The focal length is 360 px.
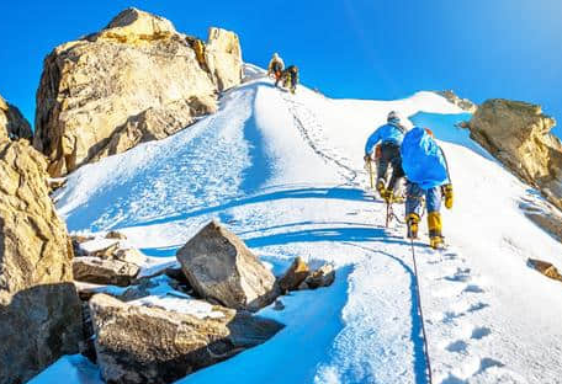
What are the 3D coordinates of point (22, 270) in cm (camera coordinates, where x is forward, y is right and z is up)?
(476, -352, -106)

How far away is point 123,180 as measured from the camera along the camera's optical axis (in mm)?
17671

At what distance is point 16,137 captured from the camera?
26.1 m

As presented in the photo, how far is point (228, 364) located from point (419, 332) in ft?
5.95

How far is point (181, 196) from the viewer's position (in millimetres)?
13264

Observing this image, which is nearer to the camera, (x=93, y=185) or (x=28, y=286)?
(x=28, y=286)

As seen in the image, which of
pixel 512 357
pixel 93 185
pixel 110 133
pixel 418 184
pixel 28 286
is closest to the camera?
pixel 512 357

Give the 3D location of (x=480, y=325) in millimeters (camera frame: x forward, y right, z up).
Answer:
(3568, 1888, -1262)

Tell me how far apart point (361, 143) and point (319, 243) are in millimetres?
11317

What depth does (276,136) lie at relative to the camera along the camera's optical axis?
56.9 ft

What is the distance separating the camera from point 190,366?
3.58m

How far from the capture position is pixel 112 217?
13.3m

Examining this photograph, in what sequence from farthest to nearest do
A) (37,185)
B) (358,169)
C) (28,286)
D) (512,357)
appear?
(358,169) → (37,185) → (28,286) → (512,357)

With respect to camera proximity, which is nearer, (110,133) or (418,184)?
(418,184)

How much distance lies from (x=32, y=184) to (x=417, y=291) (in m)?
5.86

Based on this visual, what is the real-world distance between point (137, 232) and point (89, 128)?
16.5 metres

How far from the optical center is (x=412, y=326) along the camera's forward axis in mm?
3491

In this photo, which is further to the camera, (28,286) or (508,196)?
(508,196)

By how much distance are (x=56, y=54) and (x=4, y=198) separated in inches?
1021

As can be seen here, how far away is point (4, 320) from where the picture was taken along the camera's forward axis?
14.6ft

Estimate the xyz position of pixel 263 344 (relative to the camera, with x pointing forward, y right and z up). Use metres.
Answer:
(3.85, -0.20, -1.60)

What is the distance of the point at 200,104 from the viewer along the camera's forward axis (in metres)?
26.8

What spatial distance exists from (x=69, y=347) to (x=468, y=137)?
88.0 feet
